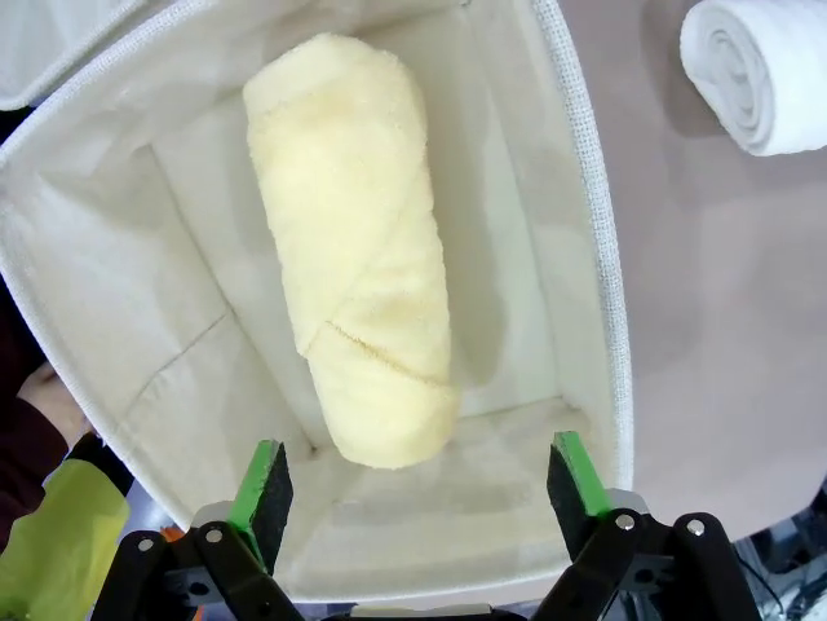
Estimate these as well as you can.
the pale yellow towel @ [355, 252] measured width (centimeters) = 7.9
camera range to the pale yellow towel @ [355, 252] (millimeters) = 210
